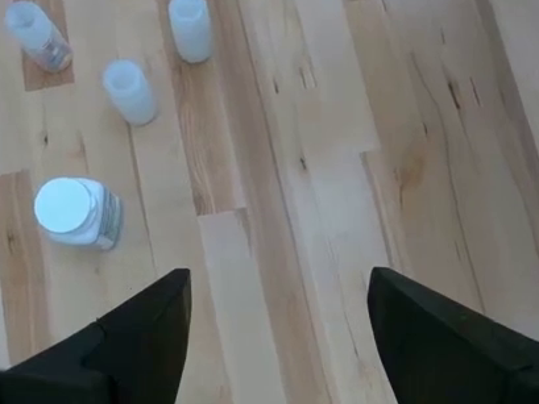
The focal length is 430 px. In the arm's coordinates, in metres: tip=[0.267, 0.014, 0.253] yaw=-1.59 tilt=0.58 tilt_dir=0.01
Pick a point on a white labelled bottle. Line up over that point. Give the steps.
White labelled bottle: at (33, 29)
Going straight down, the gripper lands at: (261, 302)
Gap right in the picture ≈ -0.182 m
Gap up in the picture ≈ 0.213 m
Picture right, in the arm's axes = (cos(yaw), sin(yaw)) = (cos(-1.59), sin(-1.59)) = (-0.019, -1.000)
Picture up, in the arm's axes = (-sin(yaw), cos(yaw)) = (1.000, -0.019)
Move = gap right × picture right + gap up × picture up = -0.182 × (-0.019, -1.000) + 0.213 × (1.000, -0.019) = (0.216, 0.178) m
Target = tip + move = (0.267, 0.014) + (0.216, 0.178) = (0.483, 0.192) m
Length of the move = √(0.216² + 0.178²) = 0.280 m
Lined up before the move (within 0.02 m)? 0.280 ≥ 0.02, so no
